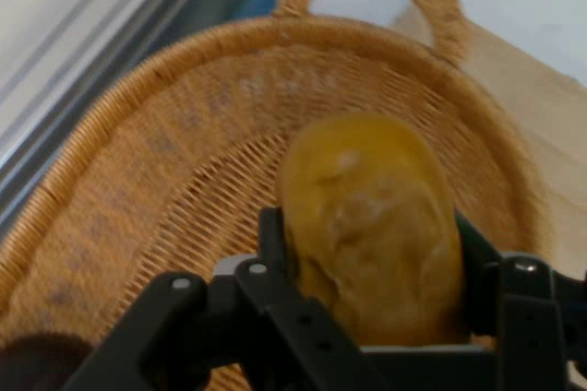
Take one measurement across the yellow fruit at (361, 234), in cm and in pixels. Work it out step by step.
Physical size: about 4.0 cm
Endpoints: (289, 246), (455, 219)
Size in pixels = sqrt((455 - 289)^2 + (246 - 219)^2) = 168 px
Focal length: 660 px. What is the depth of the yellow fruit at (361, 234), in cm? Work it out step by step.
Depth = focal length * physical size / size in pixels = 660 * 4.0 / 168 = 15.7 cm
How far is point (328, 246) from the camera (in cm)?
14.9
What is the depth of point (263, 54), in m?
0.40
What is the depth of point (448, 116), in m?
0.37
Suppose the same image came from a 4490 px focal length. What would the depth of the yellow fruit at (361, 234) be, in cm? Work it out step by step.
Depth = focal length * physical size / size in pixels = 4490 * 4.0 / 168 = 106.9 cm
